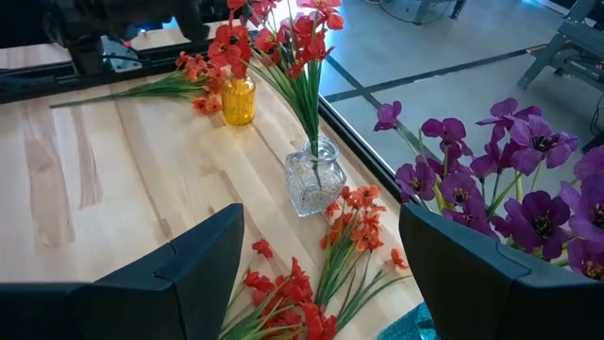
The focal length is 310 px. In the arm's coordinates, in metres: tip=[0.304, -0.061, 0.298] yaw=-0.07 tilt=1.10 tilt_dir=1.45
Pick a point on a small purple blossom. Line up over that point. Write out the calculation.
Small purple blossom: at (545, 145)
Going straight down, the gripper lands: below the image
Offset right in the image ≈ 0.122 m
Offset up in the image ≈ 0.058 m
Image right, in the arm's axes = (cos(yaw), sin(yaw)) = (cos(-0.07), sin(-0.07)) = (0.998, -0.070)
Image up, in the arm's axes = (-sin(yaw), cos(yaw)) = (0.070, 0.998)
Move = offset right * image right + offset up * image up = 0.122 * (0.998, -0.070) + 0.058 * (0.070, 0.998) = (0.126, 0.049) m
New position = tip + move = (0.304, -0.061) + (0.126, 0.049) = (0.430, -0.012) m
Length of the move = sqrt(0.126^2 + 0.049^2) = 0.135 m
Lined up before the move (within 0.02 m)? 0.135 >= 0.02, so no
